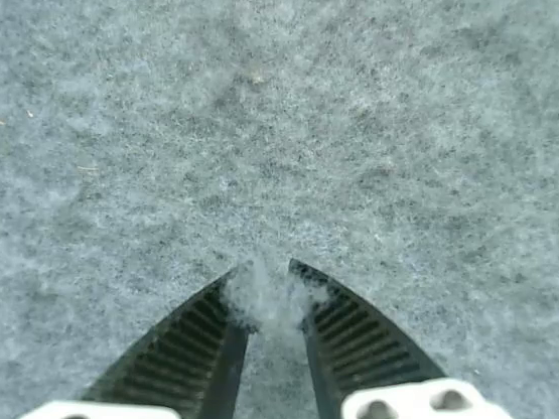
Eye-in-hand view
(1) Camera-wise, pixel x=335, y=253 or pixel x=391, y=365, which is closer?
Solution: pixel x=391, y=365
(2) Distance of pixel x=45, y=292 from the lens?
Solution: about 14.0 centimetres
(3) How much distance lies between pixel x=108, y=365 and pixel x=181, y=94, point to point?
Solution: about 8.5 centimetres
(4) Distance between pixel x=372, y=161 and pixel x=391, y=365 please
Solution: about 6.5 centimetres
